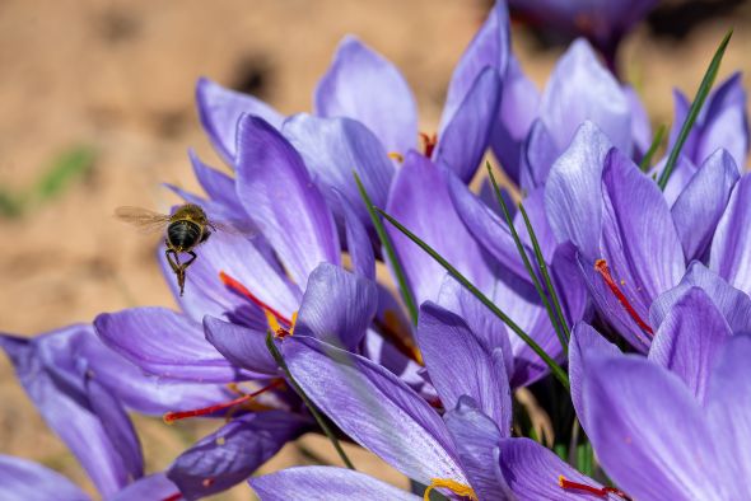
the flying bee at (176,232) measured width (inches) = 1
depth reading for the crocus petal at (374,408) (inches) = 11
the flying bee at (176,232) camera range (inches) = 13
